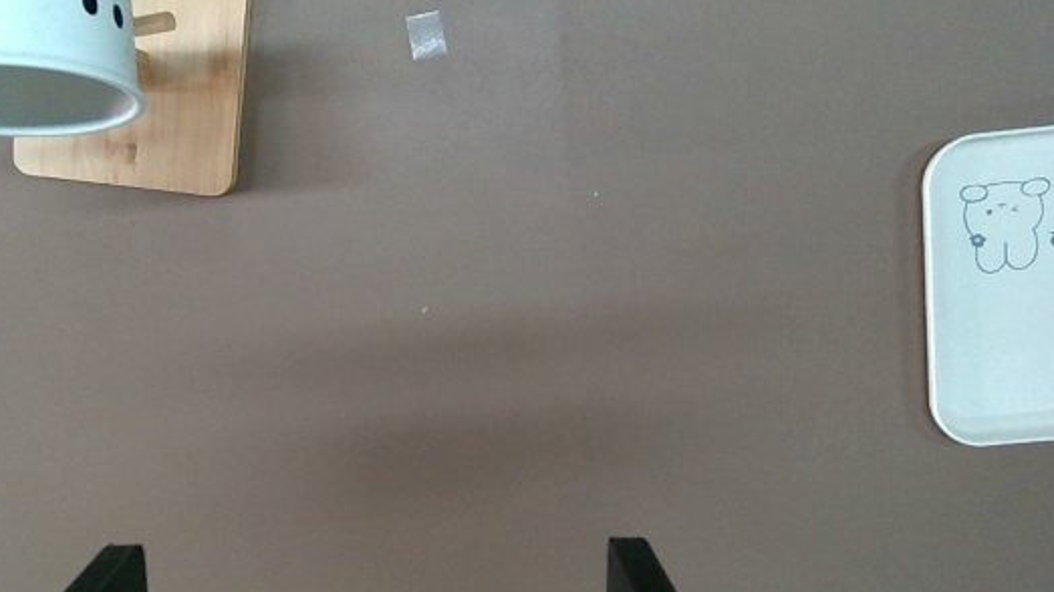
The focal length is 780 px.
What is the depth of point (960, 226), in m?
0.54
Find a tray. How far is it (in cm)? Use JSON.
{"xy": [996, 186], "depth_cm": 53.3}
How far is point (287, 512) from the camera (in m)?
0.59
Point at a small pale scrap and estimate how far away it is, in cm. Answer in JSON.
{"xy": [428, 39], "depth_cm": 54.4}
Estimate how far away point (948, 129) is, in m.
0.53
